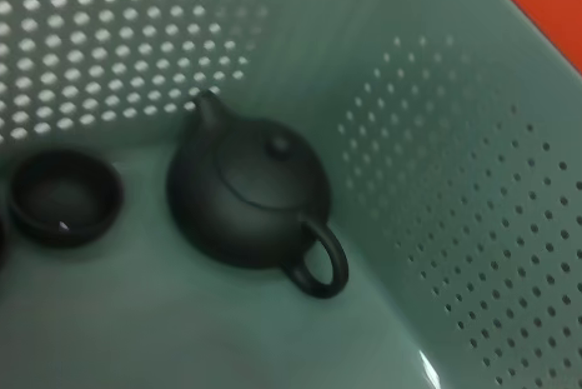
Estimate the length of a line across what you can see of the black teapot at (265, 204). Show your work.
Real size ≈ 6.8 cm
Edge pixels: (242, 266), (293, 131)
Size in pixels = sqrt((293 - 242)^2 + (266 - 131)^2) = 144 px
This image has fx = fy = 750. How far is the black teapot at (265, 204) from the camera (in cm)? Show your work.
Depth = focal length * real size / size in pixels = 750 * 6.8 / 144 = 35.4 cm
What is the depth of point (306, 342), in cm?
35.4
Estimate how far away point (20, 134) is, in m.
0.322
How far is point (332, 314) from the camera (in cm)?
36.9
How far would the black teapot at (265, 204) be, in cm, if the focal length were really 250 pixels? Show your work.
Depth = focal length * real size / size in pixels = 250 * 6.8 / 144 = 11.8 cm
